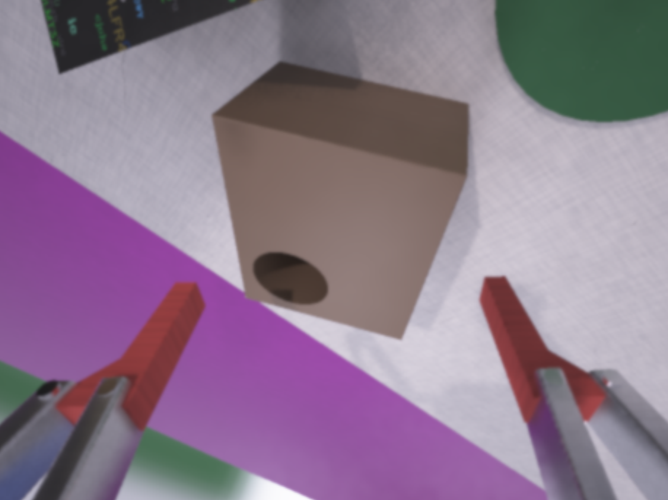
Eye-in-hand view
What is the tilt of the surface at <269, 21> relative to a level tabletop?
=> approx. 0 degrees
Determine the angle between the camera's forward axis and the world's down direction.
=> approx. 49 degrees
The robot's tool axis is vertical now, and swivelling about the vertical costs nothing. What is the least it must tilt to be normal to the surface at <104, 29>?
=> approx. 31 degrees
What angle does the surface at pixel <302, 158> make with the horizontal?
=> approx. 0 degrees
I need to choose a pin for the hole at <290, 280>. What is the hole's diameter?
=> approx. 1.5 inches
